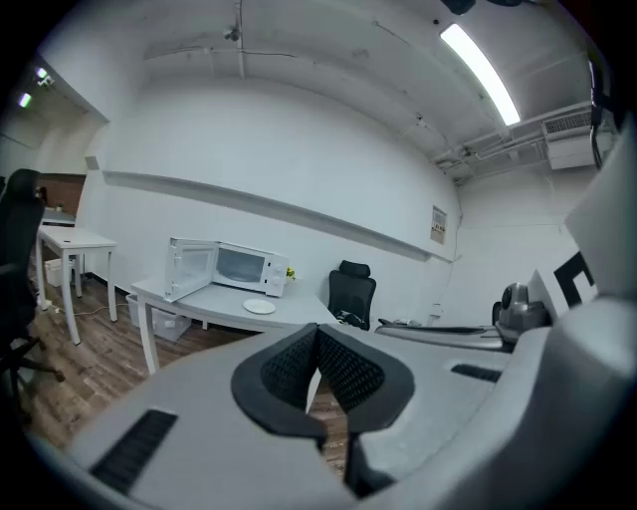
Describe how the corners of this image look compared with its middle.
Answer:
The corners are darkened to black, while the middle is much brighter.
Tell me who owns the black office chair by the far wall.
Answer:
The photo can't show who owns that chair, so I can't tell.
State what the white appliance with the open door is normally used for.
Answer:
Heating food
Say which is more distant from the camera: the spot at column 225, row 158 or the microwave at column 243, row 267.
Answer:
the spot at column 225, row 158
Estimate, in the real 3D scene, the distance from the spot at column 330, row 255 to the spot at column 372, row 197. Measure in centimeters. Say it as you would aloud.
Answer:
eighty-five centimetres
Distance from the microwave at column 243, row 267 to the spot at column 225, row 158? Measure in centimeters. Say it as you would aloud.
Answer:
one hundred fifteen centimetres
Distance of the spot at column 229, row 149 from the lens? Measure in centimeters. Say it as you would aloud.
Answer:
one hundred nineteen centimetres
